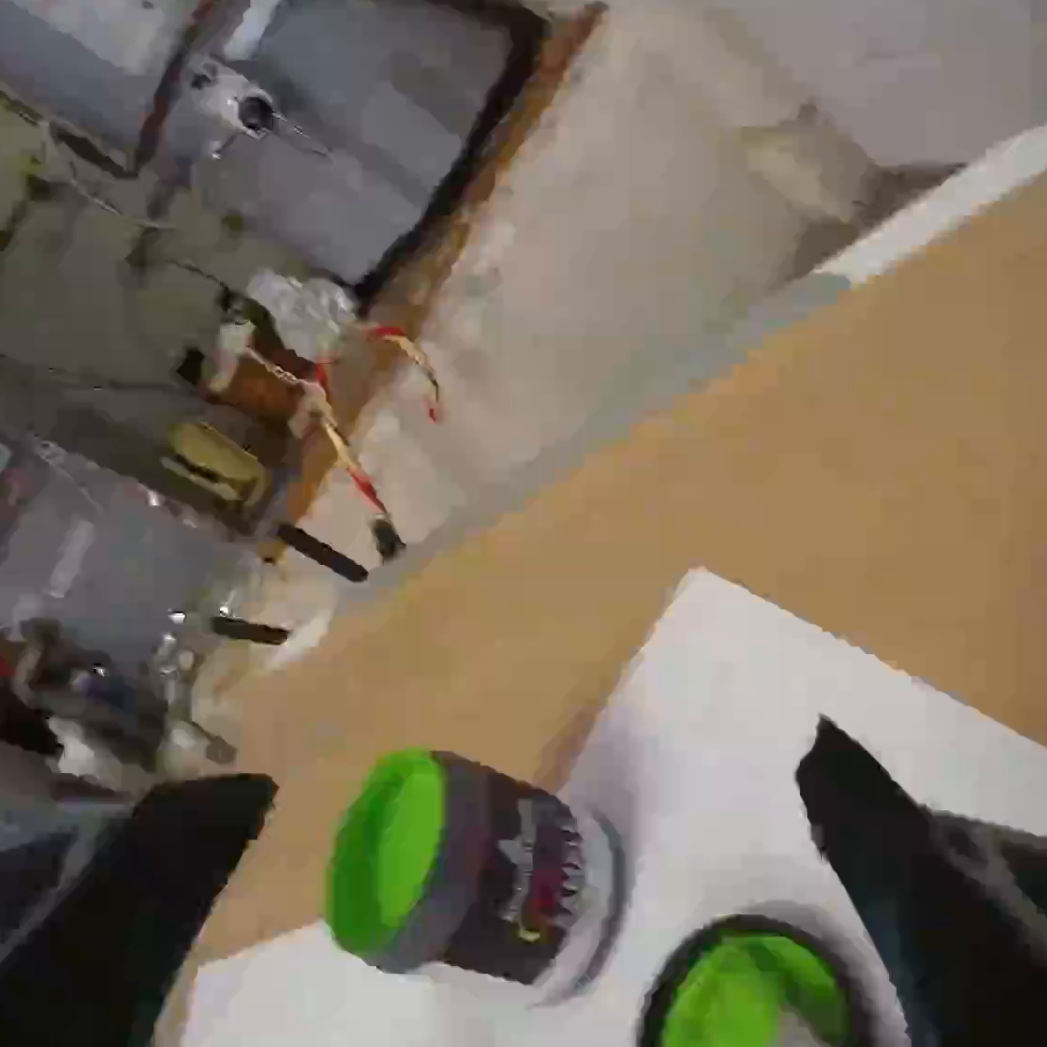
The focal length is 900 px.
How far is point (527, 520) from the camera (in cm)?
47.1
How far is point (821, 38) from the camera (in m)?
1.338
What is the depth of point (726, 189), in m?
1.673
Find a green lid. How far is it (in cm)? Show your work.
Pixel: (386, 844)
Endpoints: (343, 947), (427, 752)
Size in pixels = sqrt((427 - 343)^2 + (947 - 752)^2) = 212 px
True size ≈ 6.8 cm
Depth = focal length * true size / size in pixels = 900 * 6.8 / 212 = 28.9 cm
